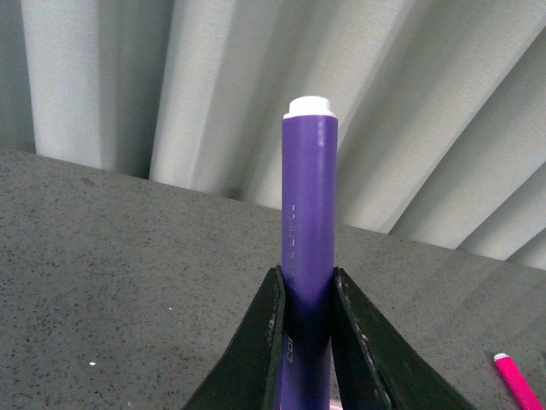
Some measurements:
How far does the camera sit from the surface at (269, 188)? About 16.2 inches.
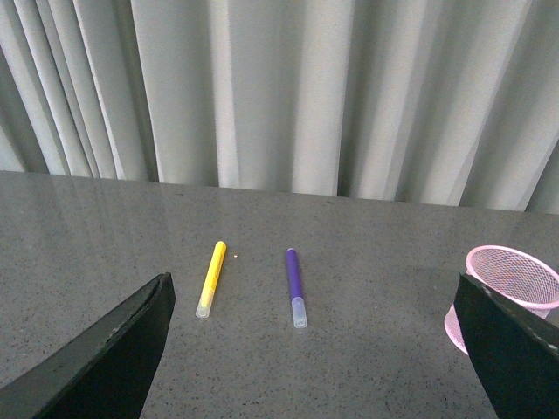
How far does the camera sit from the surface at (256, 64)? About 22.3 inches.
